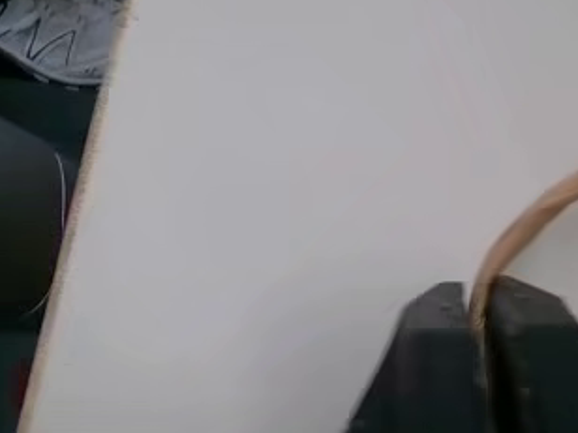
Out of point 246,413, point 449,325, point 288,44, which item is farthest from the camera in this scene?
point 288,44

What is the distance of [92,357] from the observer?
10.6 cm

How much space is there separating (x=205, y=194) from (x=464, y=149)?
42mm

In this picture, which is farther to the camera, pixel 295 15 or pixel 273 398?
pixel 295 15

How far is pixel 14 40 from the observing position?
0.869 metres

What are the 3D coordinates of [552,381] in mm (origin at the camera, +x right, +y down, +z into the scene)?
(25, 16, 67)

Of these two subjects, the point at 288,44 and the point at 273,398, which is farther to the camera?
the point at 288,44

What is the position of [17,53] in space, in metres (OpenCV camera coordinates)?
(-0.295, -0.180, 0.874)

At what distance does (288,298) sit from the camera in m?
0.110

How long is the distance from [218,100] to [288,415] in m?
0.053

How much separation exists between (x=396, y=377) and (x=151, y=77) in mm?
75

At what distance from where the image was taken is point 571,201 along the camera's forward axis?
11.1 centimetres

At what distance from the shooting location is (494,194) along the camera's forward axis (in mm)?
115

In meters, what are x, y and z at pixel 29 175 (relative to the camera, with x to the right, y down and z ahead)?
(-0.105, -0.017, 0.323)

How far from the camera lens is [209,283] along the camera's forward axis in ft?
0.366

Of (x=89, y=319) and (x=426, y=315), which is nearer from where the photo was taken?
(x=426, y=315)

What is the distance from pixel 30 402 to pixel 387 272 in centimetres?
5.2

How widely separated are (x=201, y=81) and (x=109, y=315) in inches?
1.67

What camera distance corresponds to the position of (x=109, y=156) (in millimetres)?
120

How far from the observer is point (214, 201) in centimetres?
11.7

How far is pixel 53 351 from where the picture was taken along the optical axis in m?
0.106

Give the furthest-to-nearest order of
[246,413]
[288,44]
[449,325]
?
[288,44], [246,413], [449,325]
